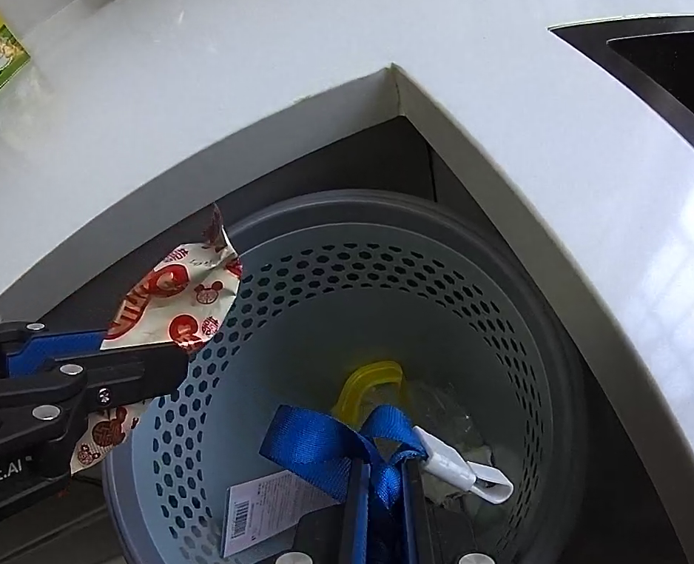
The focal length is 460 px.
[request] How far back is the spot at x=473, y=98 relative to the spot at x=661, y=443, as seen by the camera?
[reply] Close to 3.1in.
[request] Let me know the depth of the spot at x=338, y=180.
[reply] I'd say 11.5in.
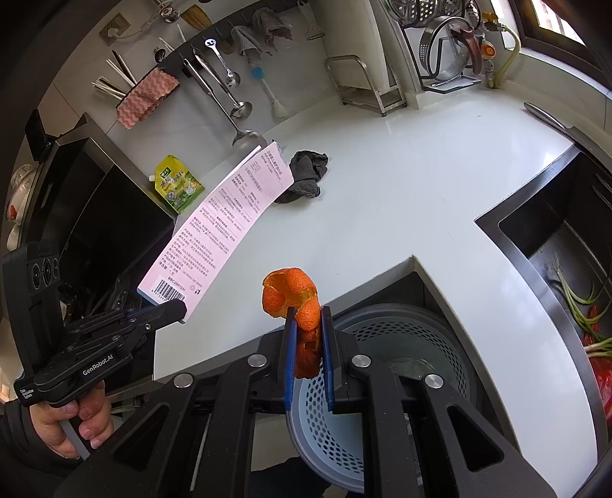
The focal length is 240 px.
[request] How far back is the spot at x=159, y=356 relative to the spot at x=490, y=241, as seen by the camera?
[reply] Close to 6.0in.
[request] Let me know the depth of the spot at x=438, y=151.
[reply] I'd say 13.0in.
